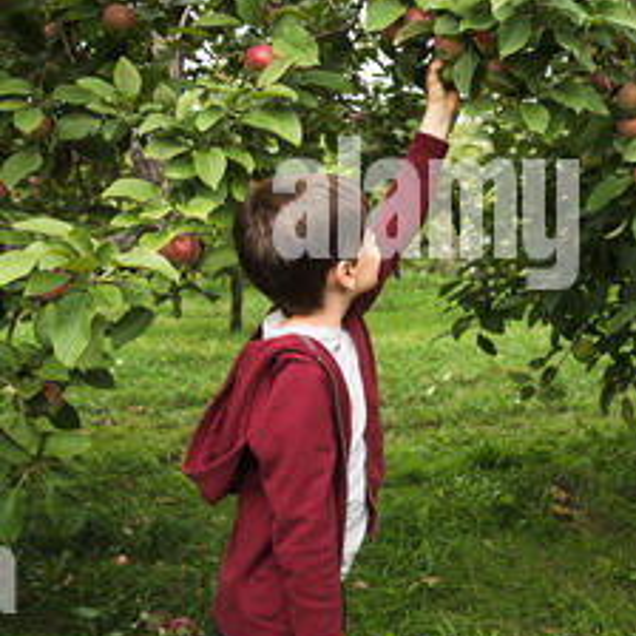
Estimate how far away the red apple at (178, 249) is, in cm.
164.1
